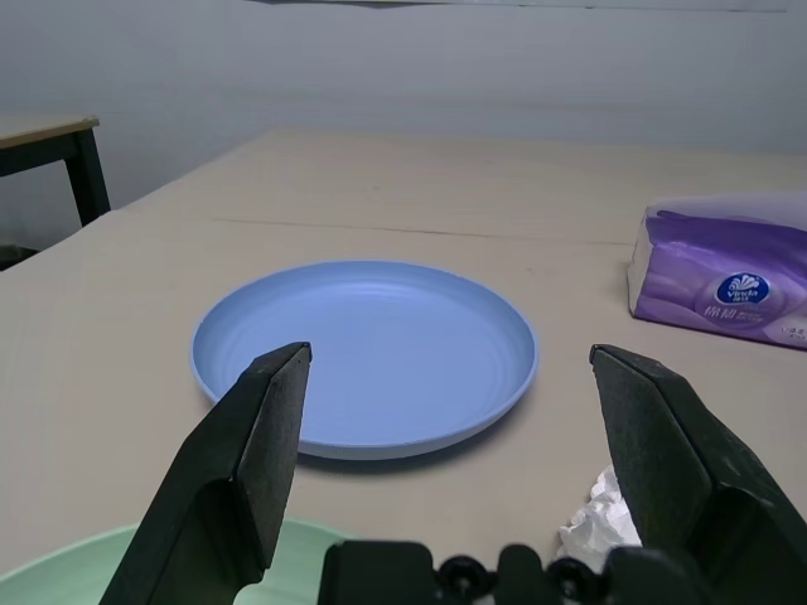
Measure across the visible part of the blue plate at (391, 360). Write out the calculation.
Real size: about 17.5 cm
Opposite edges: (191, 360), (537, 360)
Size in pixels = 537 - 191 = 346 px
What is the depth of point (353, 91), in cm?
128.3
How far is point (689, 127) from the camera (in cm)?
121.5
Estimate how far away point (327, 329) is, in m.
0.31
